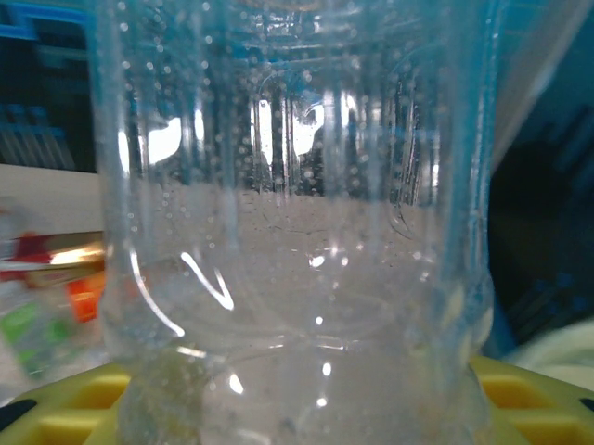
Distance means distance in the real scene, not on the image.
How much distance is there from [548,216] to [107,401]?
593 mm

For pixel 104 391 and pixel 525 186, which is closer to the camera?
pixel 104 391

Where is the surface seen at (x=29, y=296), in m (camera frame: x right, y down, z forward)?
(-0.345, 0.090, 0.461)

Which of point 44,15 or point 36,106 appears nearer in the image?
point 44,15

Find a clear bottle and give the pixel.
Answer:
[297, 232]

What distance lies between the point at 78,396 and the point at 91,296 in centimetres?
46.5

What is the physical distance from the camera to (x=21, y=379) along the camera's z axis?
17.24 inches

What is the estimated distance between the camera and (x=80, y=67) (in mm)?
581

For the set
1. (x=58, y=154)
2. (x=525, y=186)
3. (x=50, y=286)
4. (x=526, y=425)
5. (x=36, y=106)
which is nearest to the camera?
(x=526, y=425)

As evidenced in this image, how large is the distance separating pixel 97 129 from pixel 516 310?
2.545ft

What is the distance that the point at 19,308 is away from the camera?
44.0 cm

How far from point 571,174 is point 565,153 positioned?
3.3 cm

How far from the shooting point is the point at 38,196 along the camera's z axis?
658 millimetres

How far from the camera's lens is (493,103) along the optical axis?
0.593 m

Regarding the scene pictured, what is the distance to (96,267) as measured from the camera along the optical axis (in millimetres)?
521

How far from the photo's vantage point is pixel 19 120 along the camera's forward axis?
646 millimetres

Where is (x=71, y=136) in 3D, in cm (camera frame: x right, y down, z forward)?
(-42.1, -16.6, 66.6)

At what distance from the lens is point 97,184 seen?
2.287 ft
